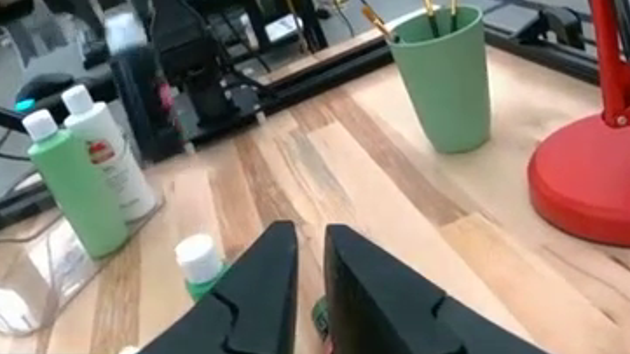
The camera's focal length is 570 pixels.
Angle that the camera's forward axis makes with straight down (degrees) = 60
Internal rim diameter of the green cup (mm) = 73
